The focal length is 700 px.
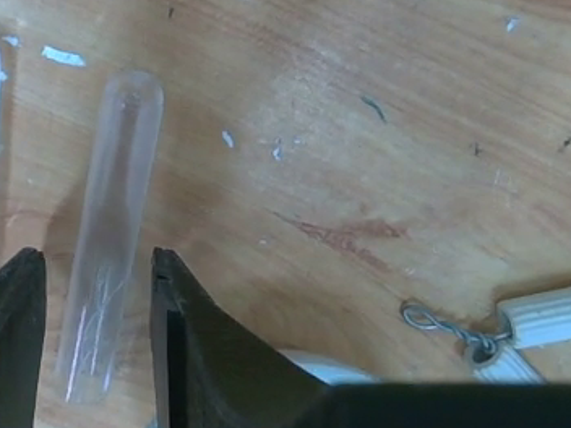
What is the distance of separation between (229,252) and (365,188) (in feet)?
0.106

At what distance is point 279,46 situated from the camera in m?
0.141

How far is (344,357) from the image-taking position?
0.173 meters

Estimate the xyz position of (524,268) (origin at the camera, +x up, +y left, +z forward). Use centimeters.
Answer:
(-1.2, -5.1, 17.0)

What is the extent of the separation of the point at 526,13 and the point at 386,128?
3.3 centimetres

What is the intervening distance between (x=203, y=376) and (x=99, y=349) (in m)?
0.089

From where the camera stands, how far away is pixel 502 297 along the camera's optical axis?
173 millimetres

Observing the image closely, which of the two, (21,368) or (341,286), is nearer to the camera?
(21,368)

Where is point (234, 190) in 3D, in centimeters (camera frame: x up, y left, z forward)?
(0.5, 1.2, 15.1)

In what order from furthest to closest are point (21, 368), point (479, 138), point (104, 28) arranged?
point (479, 138) > point (104, 28) > point (21, 368)

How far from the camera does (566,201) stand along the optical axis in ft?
0.540

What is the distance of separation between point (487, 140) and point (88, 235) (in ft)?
0.284

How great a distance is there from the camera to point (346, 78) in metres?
0.146

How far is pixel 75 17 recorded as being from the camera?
0.430 ft

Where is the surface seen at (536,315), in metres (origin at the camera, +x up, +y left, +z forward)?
(-0.022, -0.052, 0.168)

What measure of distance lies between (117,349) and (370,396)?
5.38 inches

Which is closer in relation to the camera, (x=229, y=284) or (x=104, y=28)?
(x=104, y=28)

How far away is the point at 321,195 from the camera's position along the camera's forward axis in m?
0.155

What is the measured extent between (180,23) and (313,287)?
0.219 ft

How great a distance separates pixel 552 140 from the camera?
0.158 metres

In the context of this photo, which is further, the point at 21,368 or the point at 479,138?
the point at 479,138

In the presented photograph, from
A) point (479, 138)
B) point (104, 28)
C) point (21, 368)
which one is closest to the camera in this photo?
point (21, 368)

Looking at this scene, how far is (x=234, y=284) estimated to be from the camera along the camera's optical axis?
0.161 m
